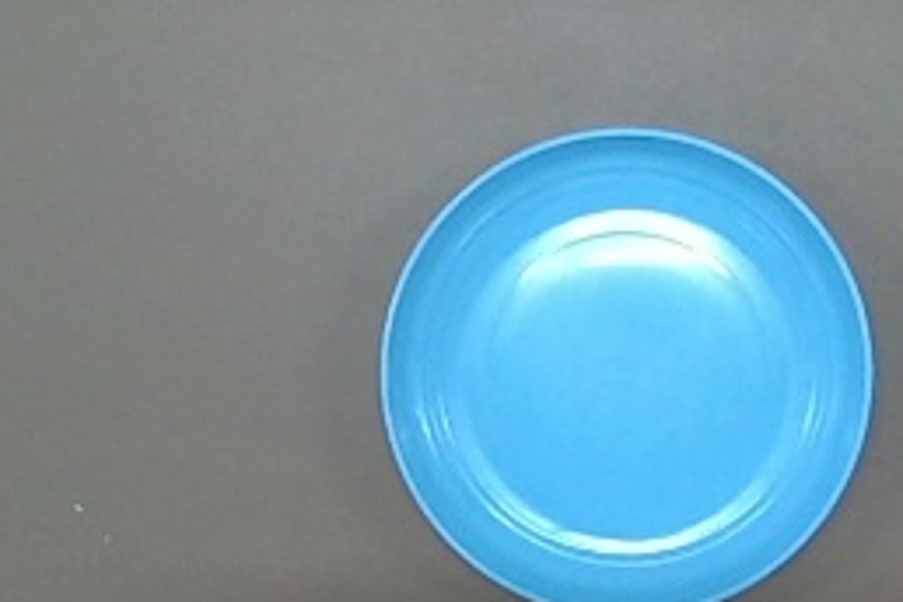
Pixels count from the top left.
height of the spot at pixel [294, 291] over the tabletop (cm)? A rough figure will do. about 0 centimetres
